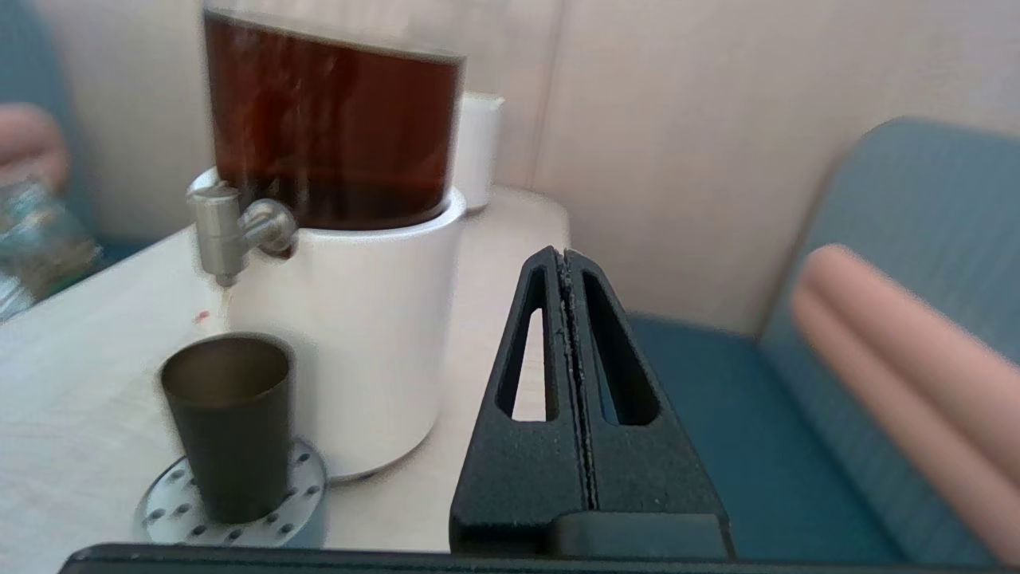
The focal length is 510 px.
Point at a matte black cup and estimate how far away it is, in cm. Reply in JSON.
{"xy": [225, 377], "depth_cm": 34.4}
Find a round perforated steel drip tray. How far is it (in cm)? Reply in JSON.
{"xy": [171, 520], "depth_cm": 34.2}
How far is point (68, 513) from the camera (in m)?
0.387
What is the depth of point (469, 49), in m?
1.214
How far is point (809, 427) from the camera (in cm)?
110.4
